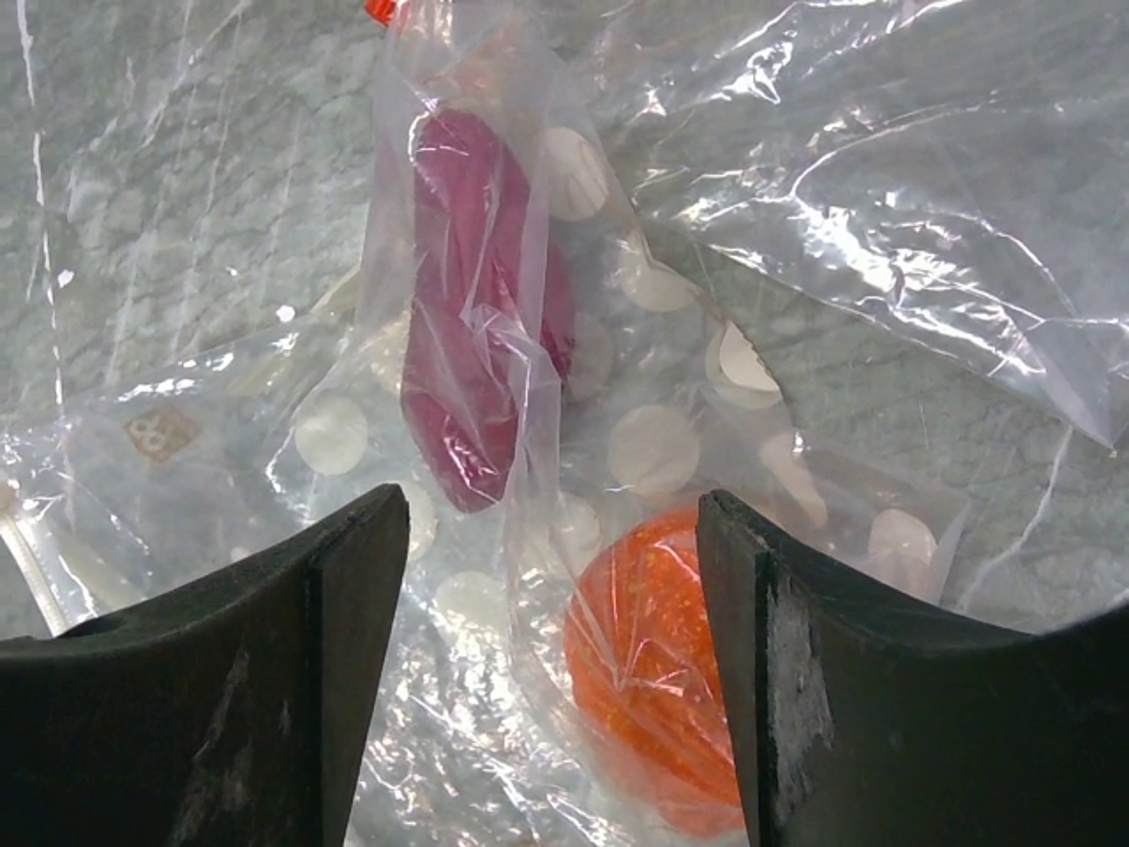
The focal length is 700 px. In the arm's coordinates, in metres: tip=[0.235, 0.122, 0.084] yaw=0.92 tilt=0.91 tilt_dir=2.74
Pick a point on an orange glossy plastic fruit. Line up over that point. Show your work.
Orange glossy plastic fruit: at (637, 627)
Where the gripper would land: (639, 469)
Gap right in the picture ≈ 0.007 m
Gap up in the picture ≈ -0.042 m
Picture right, in the arm's axes = (cos(yaw), sin(yaw)) = (cos(0.92), sin(0.92)) = (0.606, 0.796)
Picture up, in the arm's axes = (-sin(yaw), cos(yaw)) = (-0.796, 0.606)
Move = gap right × picture right + gap up × picture up = 0.007 × (0.606, 0.796) + (-0.042) × (-0.796, 0.606) = (0.038, -0.020) m
Target = tip + move = (0.235, 0.122) + (0.038, -0.020) = (0.273, 0.102) m
Distance to move = √(0.038² + (-0.020)²) = 0.043 m
Lined up before the move (within 0.02 m)? 0.043 ≥ 0.02, so no
